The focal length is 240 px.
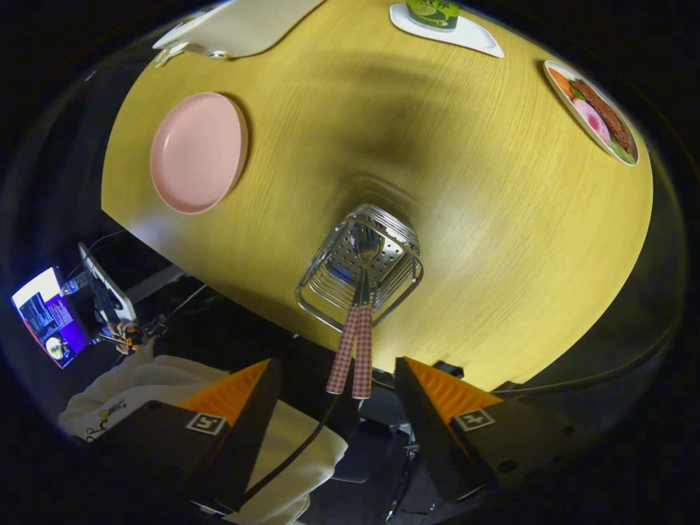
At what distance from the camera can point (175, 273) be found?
110.7cm

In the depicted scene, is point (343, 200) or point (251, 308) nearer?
point (343, 200)

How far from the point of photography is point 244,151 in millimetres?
237

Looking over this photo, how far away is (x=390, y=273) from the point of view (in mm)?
272

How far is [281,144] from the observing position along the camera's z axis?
23.9 cm

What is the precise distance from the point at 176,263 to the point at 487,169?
53.4 cm

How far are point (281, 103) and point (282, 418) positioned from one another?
1.504 ft

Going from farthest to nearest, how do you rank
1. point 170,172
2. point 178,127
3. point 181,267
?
point 181,267 > point 170,172 > point 178,127

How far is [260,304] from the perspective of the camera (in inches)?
14.55

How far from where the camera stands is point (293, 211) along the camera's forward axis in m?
0.277

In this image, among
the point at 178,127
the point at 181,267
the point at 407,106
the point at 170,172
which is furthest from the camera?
the point at 181,267

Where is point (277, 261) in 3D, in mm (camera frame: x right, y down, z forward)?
(-99, -2, 318)

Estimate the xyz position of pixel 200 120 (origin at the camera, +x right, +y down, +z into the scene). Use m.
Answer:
(-0.209, -0.238, 0.230)

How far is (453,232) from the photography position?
23.7cm

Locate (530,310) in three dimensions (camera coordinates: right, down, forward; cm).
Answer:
(24.2, 7.0, 24.6)

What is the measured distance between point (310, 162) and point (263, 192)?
0.076m

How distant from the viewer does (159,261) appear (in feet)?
3.663

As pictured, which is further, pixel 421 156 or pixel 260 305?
pixel 260 305

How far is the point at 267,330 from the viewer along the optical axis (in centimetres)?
42.0

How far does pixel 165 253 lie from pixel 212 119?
0.320 metres

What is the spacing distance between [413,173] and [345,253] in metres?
0.126

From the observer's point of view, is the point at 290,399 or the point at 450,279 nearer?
the point at 450,279

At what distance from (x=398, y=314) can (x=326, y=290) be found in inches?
4.01
